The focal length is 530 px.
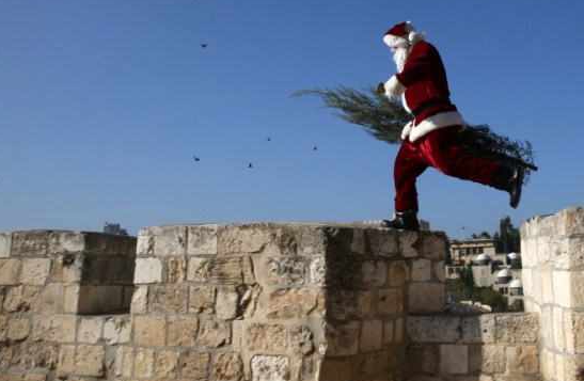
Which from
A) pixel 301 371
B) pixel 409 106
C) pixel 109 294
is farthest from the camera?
pixel 109 294

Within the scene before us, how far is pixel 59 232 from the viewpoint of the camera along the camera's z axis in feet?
14.4

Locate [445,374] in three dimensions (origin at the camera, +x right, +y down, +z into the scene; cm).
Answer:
(107, 128, 364)

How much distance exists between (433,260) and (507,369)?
0.88m

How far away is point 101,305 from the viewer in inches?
175

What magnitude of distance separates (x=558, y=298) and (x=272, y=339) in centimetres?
176

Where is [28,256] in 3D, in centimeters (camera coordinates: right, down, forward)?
(-222, 56, 447)

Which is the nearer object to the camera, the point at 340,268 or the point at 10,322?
the point at 340,268

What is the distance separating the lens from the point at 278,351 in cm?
333

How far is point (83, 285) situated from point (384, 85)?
9.37 feet

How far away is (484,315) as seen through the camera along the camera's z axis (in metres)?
3.61

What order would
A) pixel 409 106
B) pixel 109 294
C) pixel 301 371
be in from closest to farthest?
1. pixel 301 371
2. pixel 409 106
3. pixel 109 294

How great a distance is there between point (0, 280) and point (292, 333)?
2764 mm

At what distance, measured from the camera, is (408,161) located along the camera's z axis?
3.88m

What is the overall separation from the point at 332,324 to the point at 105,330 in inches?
74.2

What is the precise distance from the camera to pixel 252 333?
3413 millimetres

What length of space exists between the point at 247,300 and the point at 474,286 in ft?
118

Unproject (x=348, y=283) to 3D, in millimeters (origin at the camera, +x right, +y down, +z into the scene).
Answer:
(363, 595, 3362)

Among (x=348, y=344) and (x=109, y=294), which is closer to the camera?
(x=348, y=344)

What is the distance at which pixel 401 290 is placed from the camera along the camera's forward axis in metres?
3.72

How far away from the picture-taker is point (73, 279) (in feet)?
14.1

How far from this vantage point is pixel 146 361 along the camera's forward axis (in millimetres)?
3727

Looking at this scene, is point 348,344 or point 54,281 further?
point 54,281
